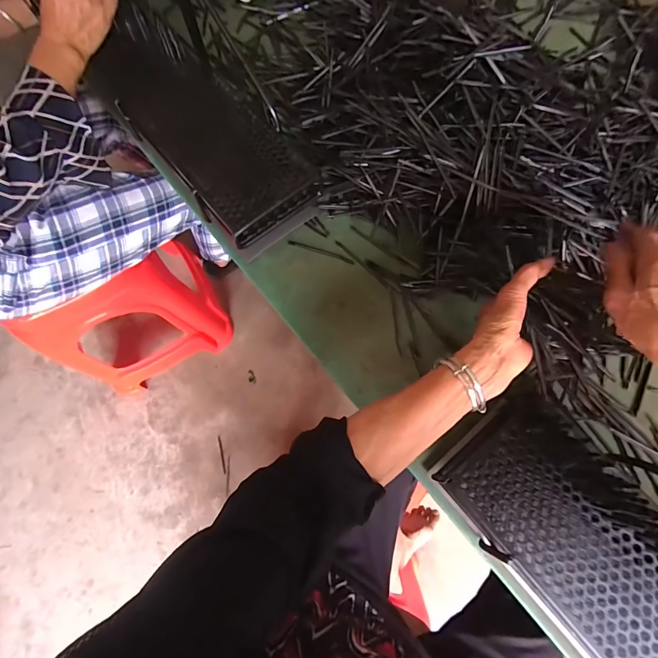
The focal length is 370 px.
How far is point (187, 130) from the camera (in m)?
0.499
